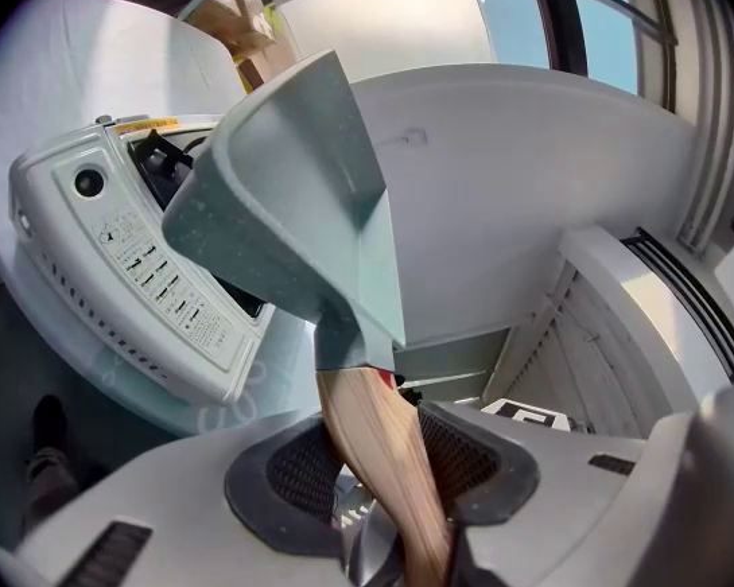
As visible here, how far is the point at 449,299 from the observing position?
70.24 inches

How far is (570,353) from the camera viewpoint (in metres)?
1.566

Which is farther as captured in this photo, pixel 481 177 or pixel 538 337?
pixel 538 337

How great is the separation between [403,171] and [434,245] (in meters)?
0.563

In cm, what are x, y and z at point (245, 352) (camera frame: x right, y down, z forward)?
(-11.9, 5.6, 18.0)

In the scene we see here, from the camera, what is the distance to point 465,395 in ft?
13.691

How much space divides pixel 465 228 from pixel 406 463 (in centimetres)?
150.4

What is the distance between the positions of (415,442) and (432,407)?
18mm

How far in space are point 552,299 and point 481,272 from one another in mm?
957

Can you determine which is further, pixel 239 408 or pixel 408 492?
pixel 239 408

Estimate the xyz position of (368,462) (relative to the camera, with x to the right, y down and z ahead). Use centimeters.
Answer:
(-0.1, 6.9, 6.7)

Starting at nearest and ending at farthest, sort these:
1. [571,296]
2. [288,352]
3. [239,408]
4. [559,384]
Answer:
[239,408], [288,352], [571,296], [559,384]

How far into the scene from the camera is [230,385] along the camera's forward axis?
15.1 centimetres

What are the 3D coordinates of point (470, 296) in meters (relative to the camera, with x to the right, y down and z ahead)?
(0.969, 0.023, 1.764)

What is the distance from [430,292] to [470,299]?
1.434 ft

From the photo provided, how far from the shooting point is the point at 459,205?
1198 millimetres

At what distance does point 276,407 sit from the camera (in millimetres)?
290

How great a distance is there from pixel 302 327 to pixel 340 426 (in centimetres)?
38.6

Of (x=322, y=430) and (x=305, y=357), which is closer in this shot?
(x=322, y=430)

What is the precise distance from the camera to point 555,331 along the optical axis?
181.9cm

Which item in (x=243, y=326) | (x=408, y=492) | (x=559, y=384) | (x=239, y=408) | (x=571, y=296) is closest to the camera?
(x=408, y=492)

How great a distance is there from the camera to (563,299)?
63.29 inches

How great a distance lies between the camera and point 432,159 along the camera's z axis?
1019 millimetres
